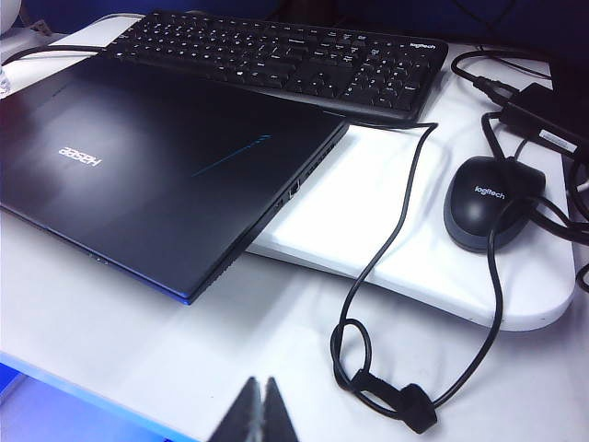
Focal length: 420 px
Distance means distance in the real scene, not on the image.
spatial distance point (x=315, y=100) to point (x=322, y=52) = 0.09 m
closer one (point (x=495, y=332), point (x=335, y=197)) = point (x=495, y=332)
distance camera to point (x=446, y=296) = 0.28 m
camera-to-point (x=196, y=322) distance = 0.33 m
point (x=315, y=100) distance to camera = 0.44 m
